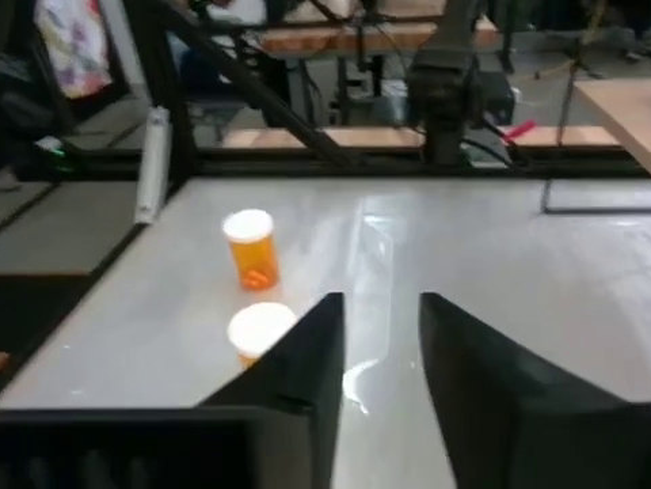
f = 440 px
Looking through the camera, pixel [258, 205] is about 57.0 cm away.
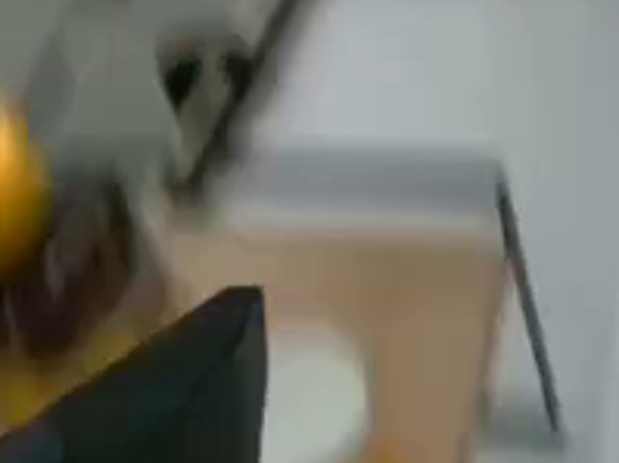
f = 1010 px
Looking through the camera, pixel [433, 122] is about 60.7 cm away.
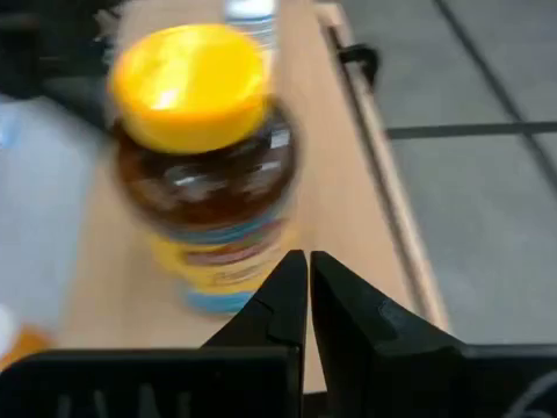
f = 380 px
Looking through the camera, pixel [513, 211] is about 138.8 cm away.
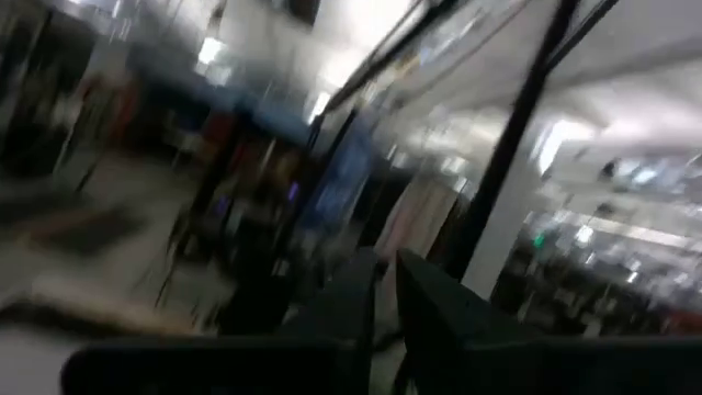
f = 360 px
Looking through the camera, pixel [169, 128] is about 381.5 cm away.
